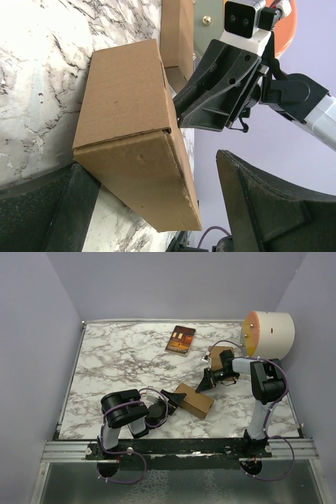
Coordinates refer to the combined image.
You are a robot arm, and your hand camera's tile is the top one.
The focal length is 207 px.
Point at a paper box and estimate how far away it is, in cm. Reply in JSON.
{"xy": [126, 105], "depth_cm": 11.3}
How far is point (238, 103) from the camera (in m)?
0.26
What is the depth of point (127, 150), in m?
0.10
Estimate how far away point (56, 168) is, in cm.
12.4
